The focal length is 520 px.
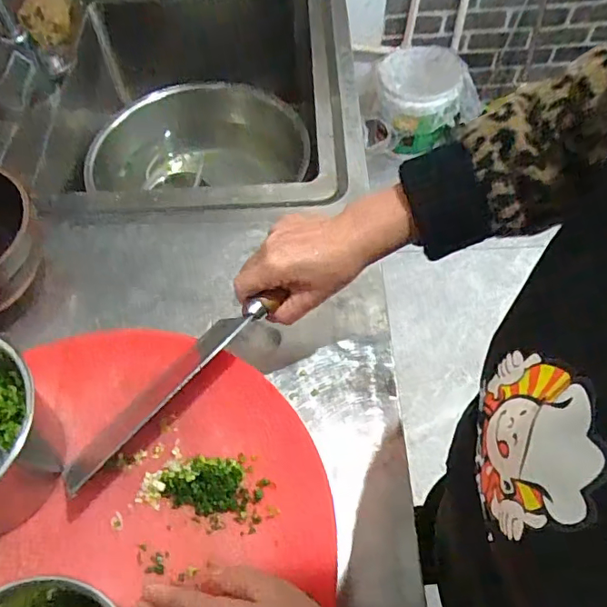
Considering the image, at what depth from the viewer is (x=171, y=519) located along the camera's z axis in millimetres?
416

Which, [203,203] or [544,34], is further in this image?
[544,34]

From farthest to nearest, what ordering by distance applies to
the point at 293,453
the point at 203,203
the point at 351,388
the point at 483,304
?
the point at 483,304
the point at 203,203
the point at 351,388
the point at 293,453

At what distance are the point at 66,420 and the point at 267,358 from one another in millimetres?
211

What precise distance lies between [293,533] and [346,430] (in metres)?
0.12

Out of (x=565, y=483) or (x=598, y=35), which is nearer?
(x=565, y=483)

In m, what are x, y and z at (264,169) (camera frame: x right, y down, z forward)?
(-0.080, -0.259, 1.039)

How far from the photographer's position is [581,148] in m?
0.38

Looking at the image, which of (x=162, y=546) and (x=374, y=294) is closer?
(x=162, y=546)

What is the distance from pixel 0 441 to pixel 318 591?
11.05 inches

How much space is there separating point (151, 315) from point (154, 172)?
0.52 meters

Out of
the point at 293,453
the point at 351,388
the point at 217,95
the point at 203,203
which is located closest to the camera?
the point at 293,453

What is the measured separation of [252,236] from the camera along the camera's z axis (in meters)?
0.64

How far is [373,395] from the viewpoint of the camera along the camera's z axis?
1.729 feet

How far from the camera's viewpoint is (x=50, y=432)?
1.470 feet

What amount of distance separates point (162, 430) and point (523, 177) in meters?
0.36

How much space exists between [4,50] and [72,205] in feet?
1.00

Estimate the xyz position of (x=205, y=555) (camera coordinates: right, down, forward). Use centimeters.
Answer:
(-8.0, 20.7, 40.0)

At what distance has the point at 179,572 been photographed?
392 mm

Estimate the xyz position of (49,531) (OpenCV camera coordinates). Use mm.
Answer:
(-216, 194, 409)

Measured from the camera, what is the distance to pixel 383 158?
1687 millimetres

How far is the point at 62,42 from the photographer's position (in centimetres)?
95.8

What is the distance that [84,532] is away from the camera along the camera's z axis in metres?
0.41
